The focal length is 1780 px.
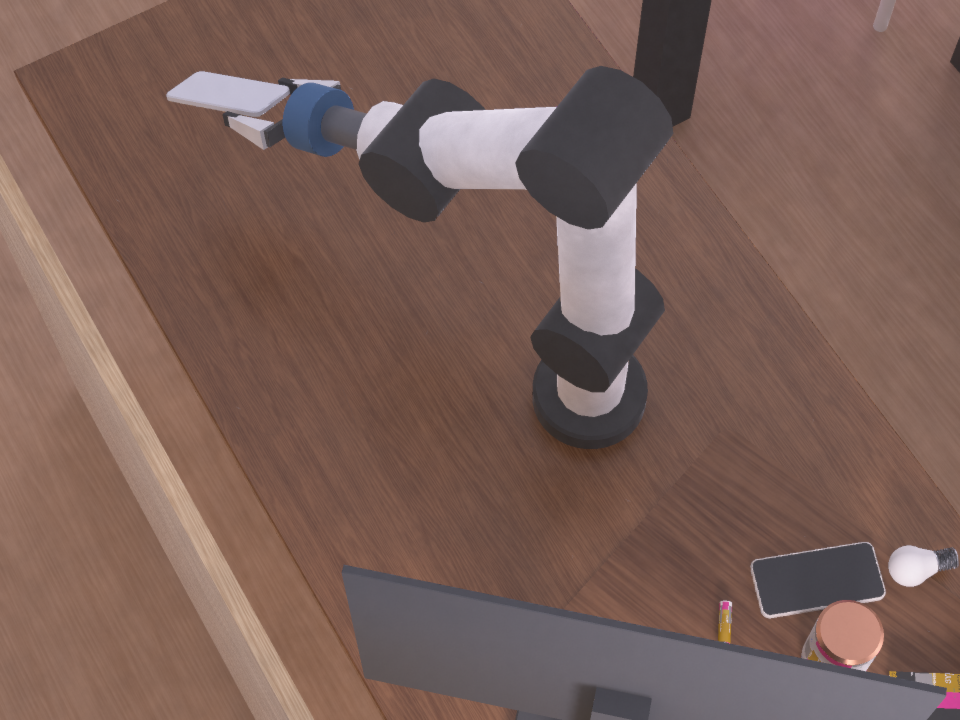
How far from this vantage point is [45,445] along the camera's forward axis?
3.16 meters

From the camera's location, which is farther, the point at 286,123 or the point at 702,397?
the point at 702,397

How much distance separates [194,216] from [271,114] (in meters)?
0.18

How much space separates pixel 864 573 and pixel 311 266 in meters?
0.79

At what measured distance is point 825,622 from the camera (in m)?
1.95

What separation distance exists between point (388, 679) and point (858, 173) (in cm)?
185.7

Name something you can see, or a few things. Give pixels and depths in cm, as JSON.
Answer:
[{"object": "bulb", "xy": [920, 564], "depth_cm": 204.9}]

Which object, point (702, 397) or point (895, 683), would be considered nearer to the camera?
point (895, 683)

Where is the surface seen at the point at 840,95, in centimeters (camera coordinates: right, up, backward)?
(70.5, 51.8, -348.4)

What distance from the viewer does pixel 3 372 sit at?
3224 mm

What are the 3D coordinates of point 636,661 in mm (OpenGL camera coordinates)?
(145, -280, -1653)

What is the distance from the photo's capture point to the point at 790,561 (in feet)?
6.86

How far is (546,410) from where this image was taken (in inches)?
84.70

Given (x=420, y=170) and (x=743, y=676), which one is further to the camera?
(x=420, y=170)

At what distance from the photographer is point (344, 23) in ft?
8.04

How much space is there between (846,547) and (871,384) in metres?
1.15

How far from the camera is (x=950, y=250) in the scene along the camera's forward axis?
10.920 ft

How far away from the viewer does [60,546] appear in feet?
10.09
